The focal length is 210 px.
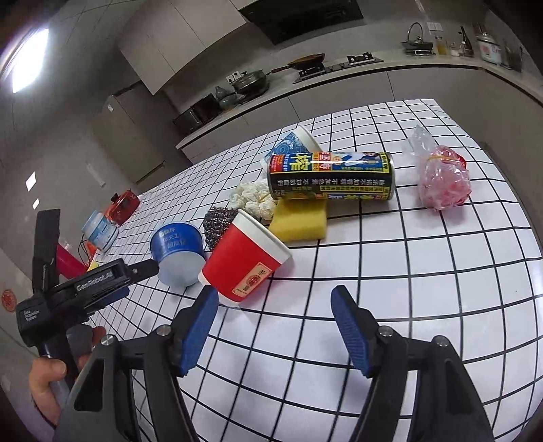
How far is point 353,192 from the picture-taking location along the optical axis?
196mm

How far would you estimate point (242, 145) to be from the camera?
562 millimetres

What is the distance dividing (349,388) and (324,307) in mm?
75

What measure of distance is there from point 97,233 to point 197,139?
1.54 metres

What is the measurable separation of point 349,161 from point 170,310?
0.30 meters

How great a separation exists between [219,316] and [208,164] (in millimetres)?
512

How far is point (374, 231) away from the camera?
0.19 meters

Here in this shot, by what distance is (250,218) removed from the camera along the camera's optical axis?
187 mm

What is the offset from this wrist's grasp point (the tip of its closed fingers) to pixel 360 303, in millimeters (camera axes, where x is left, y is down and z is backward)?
(-73, 21, -28)

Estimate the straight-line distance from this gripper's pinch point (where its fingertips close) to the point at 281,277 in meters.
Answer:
0.09

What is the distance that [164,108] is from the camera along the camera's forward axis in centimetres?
193.9

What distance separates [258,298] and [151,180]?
2570 mm

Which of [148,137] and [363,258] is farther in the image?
[148,137]

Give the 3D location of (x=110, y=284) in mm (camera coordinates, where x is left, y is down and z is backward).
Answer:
(132, 41, -129)

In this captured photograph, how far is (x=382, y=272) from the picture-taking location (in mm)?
164

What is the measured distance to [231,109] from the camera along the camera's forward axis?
5.576ft

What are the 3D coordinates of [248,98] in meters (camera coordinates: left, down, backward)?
(0.219, -1.235, -1.605)

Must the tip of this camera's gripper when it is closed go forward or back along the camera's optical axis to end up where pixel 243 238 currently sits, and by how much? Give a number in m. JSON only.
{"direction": "forward", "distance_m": 0.057}

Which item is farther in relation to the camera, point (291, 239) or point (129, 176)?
point (129, 176)

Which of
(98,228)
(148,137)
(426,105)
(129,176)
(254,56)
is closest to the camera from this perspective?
(426,105)

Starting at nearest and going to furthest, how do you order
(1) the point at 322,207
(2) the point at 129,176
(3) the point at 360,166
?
(3) the point at 360,166 < (1) the point at 322,207 < (2) the point at 129,176

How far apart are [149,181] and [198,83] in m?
1.32

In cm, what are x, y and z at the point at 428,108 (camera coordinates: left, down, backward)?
(-32.3, -26.1, -28.2)

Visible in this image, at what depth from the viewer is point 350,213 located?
0.22 meters

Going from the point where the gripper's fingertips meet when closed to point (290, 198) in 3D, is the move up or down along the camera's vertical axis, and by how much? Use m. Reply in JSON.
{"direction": "up", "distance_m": 0.076}

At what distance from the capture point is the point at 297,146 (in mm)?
270
